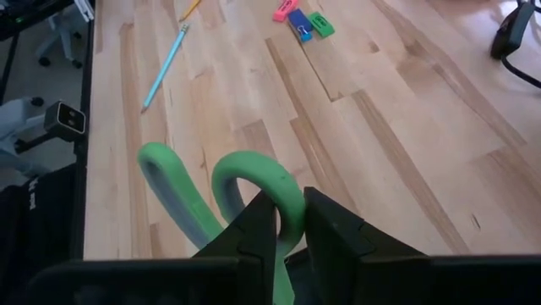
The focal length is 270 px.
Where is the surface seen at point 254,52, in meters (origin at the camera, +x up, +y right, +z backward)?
(0.148, -0.021, -0.418)

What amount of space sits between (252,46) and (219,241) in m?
0.404

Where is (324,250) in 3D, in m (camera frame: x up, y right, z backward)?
(-0.029, 0.016, -0.080)

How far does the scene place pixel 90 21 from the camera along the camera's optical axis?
0.602 metres

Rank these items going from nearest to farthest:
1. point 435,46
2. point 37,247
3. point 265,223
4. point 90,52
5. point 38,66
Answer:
point 265,223, point 435,46, point 90,52, point 37,247, point 38,66

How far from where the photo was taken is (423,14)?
0.362 meters

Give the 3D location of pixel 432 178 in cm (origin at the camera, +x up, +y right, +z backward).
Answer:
(-2.8, 16.3, -27.2)

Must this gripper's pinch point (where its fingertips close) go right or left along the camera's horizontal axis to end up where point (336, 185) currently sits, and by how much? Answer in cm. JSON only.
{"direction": "right", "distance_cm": 6.2}

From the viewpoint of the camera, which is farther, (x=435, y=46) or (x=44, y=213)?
(x=44, y=213)

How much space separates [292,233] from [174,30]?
50.7 cm

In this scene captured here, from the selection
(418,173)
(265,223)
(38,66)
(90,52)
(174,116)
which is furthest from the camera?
(38,66)

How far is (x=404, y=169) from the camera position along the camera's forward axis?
0.930ft

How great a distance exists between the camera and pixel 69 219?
0.653 metres

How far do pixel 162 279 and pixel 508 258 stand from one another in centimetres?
4.6

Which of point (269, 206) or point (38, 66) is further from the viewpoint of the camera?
point (38, 66)

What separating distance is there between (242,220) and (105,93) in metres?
0.502

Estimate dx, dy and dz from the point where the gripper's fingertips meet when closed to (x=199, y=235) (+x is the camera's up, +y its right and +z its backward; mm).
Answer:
(-22, -43, -21)

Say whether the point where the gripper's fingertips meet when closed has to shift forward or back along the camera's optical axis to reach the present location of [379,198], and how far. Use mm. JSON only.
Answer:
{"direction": "forward", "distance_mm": 169}

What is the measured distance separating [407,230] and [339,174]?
0.085 m

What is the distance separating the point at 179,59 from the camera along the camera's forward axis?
0.459 m

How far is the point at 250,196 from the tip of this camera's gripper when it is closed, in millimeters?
215

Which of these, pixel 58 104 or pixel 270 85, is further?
pixel 58 104

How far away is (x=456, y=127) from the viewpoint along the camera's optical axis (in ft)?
0.943

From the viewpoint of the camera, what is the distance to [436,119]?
297mm

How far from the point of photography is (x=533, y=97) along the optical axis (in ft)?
0.915

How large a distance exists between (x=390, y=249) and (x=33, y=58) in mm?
3096

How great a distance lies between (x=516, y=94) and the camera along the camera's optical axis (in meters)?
0.285
